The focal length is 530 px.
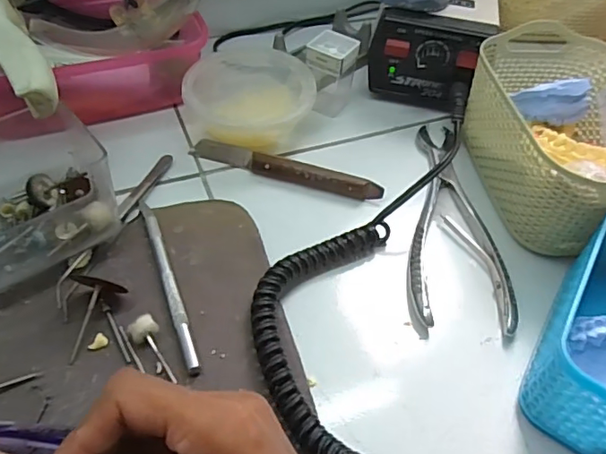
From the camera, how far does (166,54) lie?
0.425m

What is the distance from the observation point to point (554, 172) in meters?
0.318

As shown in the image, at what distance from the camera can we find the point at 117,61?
1.330 feet

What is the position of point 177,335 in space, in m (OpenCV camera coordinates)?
(-0.072, 0.062, 0.311)

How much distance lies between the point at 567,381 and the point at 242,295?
0.181 metres

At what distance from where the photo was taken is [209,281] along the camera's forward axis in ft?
1.110

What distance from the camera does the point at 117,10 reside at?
39.8 centimetres

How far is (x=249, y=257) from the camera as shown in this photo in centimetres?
35.2

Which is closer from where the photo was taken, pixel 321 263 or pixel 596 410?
pixel 596 410

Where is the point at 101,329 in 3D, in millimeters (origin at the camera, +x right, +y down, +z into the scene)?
(-116, 59, 312)

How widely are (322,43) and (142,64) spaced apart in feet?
0.489

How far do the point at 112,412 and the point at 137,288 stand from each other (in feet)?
0.471

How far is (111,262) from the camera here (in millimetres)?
346

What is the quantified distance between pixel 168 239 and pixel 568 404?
0.822ft

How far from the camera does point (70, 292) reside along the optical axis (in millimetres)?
326

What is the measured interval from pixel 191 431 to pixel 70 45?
0.987 feet

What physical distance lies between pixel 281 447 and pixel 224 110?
0.268 m

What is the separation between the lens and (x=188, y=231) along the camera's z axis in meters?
0.365

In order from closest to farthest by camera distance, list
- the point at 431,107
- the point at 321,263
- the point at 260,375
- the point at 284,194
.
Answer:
the point at 260,375
the point at 321,263
the point at 284,194
the point at 431,107

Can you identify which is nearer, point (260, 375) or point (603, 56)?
point (260, 375)

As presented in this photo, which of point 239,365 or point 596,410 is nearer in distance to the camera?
point 596,410

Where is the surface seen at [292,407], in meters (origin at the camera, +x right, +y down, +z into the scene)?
(-0.006, 0.093, 0.283)

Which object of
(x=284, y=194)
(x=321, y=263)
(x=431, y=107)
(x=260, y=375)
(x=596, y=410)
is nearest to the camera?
(x=596, y=410)
